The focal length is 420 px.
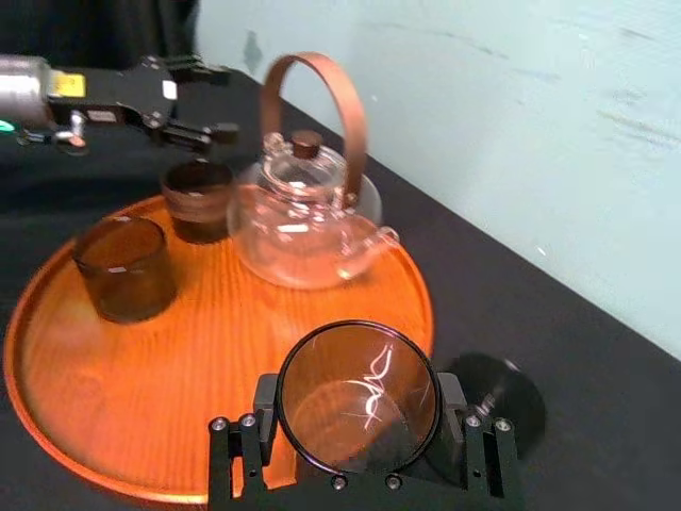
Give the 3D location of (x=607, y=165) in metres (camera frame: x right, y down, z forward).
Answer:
(0.232, -0.085, 0.365)

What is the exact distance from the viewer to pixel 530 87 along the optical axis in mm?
395

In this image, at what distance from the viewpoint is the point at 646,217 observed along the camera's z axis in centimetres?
35.5

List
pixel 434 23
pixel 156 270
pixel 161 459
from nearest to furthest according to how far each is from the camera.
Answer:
pixel 161 459
pixel 156 270
pixel 434 23

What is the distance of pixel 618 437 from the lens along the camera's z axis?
0.977 ft

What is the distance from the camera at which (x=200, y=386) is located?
0.30 meters

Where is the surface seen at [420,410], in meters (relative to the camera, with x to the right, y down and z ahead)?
(0.033, 0.063, 0.178)

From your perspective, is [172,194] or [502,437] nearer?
[502,437]

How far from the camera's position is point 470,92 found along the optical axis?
1.470 ft

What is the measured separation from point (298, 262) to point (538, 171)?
0.26 metres

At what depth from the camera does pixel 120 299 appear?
1.050 feet

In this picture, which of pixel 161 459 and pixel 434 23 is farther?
pixel 434 23

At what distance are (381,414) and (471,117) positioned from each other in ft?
1.22

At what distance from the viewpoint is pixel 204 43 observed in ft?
3.13

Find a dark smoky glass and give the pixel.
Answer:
(356, 384)

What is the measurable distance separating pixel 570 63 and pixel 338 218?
0.800 ft

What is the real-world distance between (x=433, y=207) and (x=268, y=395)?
392 mm

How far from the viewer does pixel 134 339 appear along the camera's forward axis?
0.33 meters
